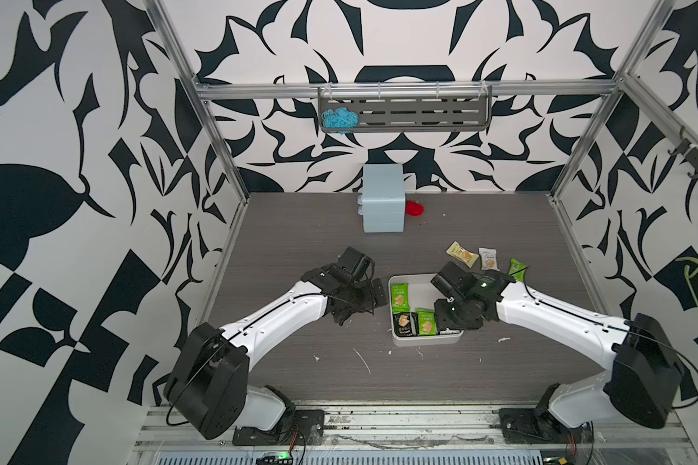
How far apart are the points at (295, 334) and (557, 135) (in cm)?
101.4
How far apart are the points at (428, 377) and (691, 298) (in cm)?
60.0
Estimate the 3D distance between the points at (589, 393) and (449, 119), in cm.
73.0
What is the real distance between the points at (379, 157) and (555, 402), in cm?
84.4
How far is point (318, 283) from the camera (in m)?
0.609
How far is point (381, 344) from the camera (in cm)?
87.6
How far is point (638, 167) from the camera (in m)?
0.873
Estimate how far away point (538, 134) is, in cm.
108.4
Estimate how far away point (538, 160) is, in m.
1.145
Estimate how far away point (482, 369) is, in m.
0.840
